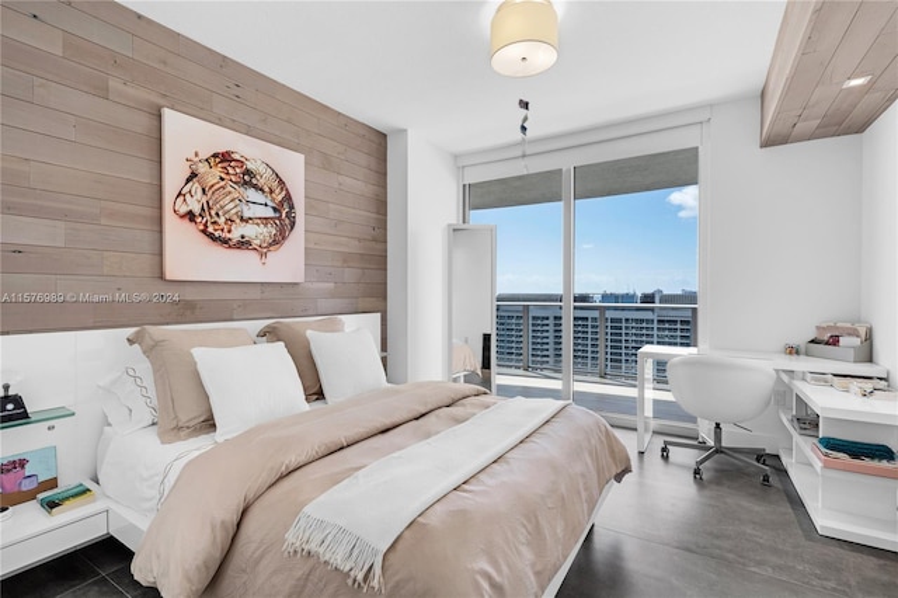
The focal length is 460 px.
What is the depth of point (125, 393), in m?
2.203
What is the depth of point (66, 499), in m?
1.938
